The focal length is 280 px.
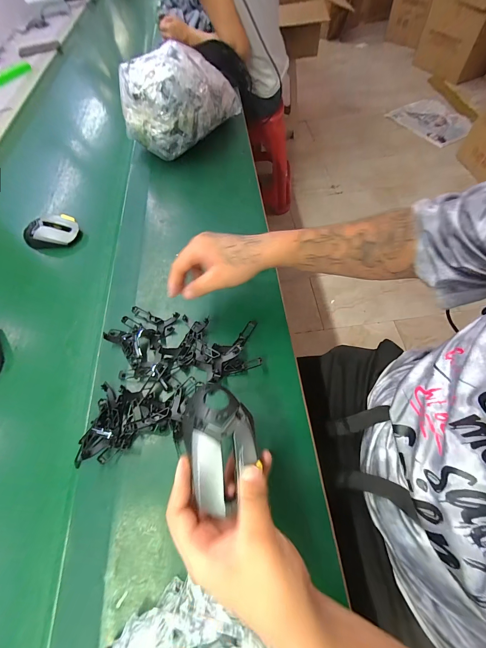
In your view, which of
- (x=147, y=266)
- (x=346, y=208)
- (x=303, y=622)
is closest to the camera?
(x=303, y=622)

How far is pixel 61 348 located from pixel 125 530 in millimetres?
284

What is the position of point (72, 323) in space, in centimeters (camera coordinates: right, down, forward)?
(-29.2, -0.1, 47.4)

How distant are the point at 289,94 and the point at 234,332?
1973mm

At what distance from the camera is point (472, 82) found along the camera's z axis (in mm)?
1784

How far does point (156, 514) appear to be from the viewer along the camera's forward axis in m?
0.325

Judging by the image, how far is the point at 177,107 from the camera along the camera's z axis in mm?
564

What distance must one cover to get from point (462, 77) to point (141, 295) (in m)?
2.621

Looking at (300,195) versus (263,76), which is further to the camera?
(300,195)

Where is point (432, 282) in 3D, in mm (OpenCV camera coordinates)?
(248, -55, 364)

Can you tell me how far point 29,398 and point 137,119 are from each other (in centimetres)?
58.4

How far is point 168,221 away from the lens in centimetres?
56.8

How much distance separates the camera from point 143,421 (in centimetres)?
36.2

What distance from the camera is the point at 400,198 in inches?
63.22

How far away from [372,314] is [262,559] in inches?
47.46

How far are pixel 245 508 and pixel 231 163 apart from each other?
0.705 meters

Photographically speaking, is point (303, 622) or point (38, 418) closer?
point (303, 622)

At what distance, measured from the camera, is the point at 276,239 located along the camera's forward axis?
0.354m

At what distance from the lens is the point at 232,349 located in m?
0.411

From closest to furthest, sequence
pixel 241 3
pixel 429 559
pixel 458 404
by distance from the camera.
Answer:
pixel 458 404 → pixel 429 559 → pixel 241 3

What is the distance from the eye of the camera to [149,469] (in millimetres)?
346

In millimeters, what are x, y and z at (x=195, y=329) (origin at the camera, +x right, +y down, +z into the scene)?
(-74, 9, 435)

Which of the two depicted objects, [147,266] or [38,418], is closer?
[38,418]
